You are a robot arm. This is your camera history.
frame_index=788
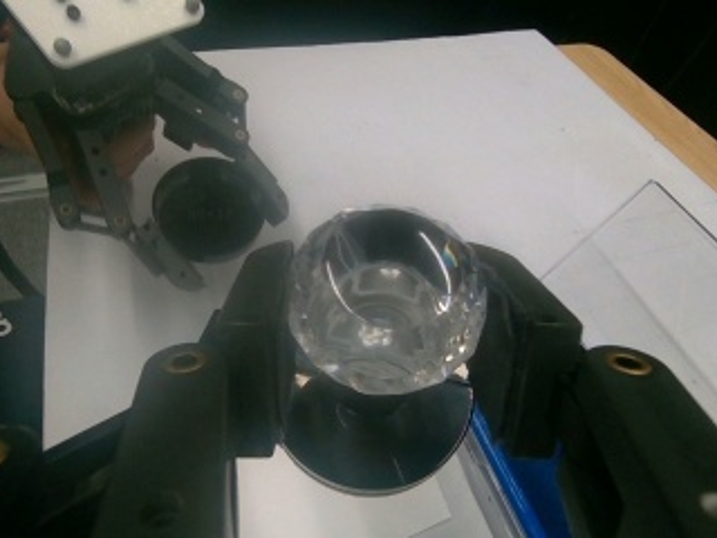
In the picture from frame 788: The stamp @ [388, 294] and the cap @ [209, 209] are 0.172 m apart.
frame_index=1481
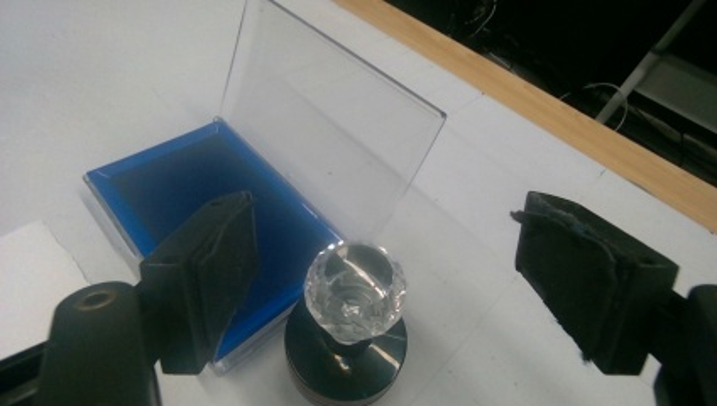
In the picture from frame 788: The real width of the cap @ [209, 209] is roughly 0.052 m.
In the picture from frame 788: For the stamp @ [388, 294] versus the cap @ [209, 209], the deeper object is the cap.
